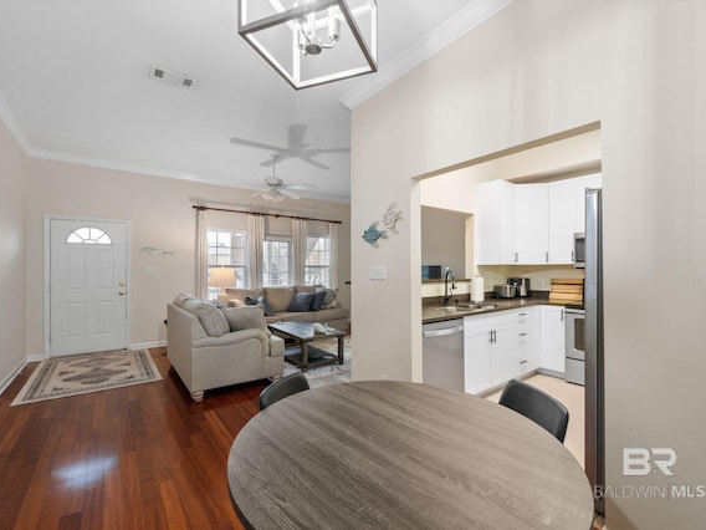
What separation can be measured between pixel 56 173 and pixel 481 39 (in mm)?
5555

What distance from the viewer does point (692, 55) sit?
1.25 meters

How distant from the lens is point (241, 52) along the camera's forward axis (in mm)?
2390

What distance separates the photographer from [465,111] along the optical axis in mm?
2087

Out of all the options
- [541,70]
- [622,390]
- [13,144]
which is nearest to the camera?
[622,390]

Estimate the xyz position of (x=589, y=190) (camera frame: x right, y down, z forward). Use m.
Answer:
(1.23, -0.39, 1.69)

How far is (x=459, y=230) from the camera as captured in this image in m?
4.09

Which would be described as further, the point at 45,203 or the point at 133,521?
the point at 45,203

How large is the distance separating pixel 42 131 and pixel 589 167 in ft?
21.0

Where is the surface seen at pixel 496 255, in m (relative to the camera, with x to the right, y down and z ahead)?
(1.76, -0.12, 3.98)

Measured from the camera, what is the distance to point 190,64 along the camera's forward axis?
2536mm

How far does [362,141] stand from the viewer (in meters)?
2.97

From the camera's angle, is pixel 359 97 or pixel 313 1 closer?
pixel 313 1

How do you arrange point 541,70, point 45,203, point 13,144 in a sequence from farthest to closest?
1. point 45,203
2. point 13,144
3. point 541,70

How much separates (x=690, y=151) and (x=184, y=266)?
234 inches

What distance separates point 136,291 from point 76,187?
1.70m

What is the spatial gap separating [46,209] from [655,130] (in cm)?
630

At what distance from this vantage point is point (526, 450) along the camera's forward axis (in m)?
0.97

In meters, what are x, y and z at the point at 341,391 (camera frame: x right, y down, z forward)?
(-0.06, 0.57, 1.45)

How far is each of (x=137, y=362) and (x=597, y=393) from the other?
16.3 feet

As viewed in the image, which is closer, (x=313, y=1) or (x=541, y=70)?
(x=313, y=1)

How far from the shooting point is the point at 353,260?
303cm

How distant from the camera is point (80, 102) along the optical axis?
3099 millimetres
